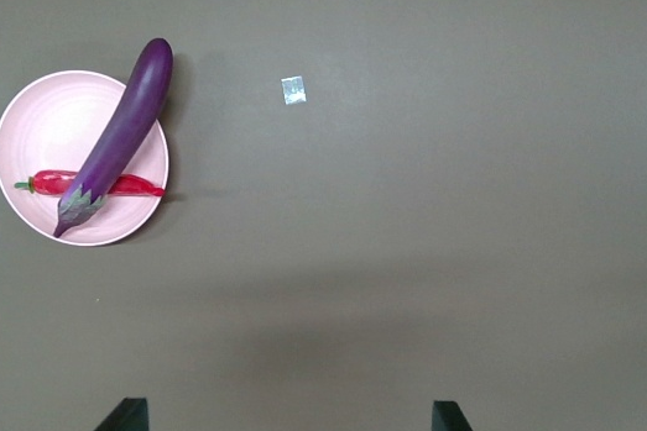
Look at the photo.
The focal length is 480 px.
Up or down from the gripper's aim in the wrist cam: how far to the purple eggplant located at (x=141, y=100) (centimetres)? Up by 16.7 cm.
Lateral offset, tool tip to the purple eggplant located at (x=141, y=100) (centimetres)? Left by 18.0 cm.
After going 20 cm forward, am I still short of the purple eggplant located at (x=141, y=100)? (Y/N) Y.
